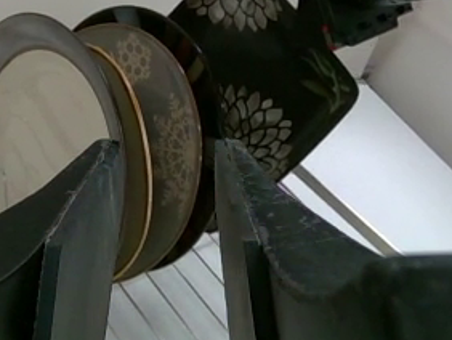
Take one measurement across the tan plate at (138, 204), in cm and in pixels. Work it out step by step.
Physical size ≈ 14.0 cm
Edges: (115, 60), (137, 258)
Size in pixels = sqrt((137 - 115)^2 + (258 - 60)^2) = 199 px
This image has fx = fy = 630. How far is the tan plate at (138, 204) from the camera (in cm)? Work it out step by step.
Depth = focal length * physical size / size in pixels = 630 * 14.0 / 199 = 44.3 cm
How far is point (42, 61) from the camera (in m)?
0.46
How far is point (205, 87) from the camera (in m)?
0.46
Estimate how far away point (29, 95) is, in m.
0.47
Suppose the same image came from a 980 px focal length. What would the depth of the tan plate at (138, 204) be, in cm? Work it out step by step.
Depth = focal length * physical size / size in pixels = 980 * 14.0 / 199 = 68.9 cm
